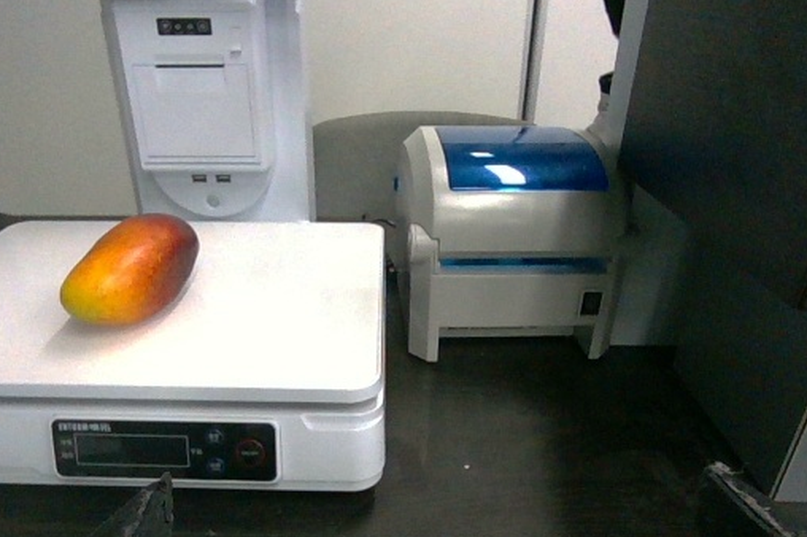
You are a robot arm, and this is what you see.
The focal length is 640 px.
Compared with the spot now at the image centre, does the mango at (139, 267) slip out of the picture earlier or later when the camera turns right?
earlier
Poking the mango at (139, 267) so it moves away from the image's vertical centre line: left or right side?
right
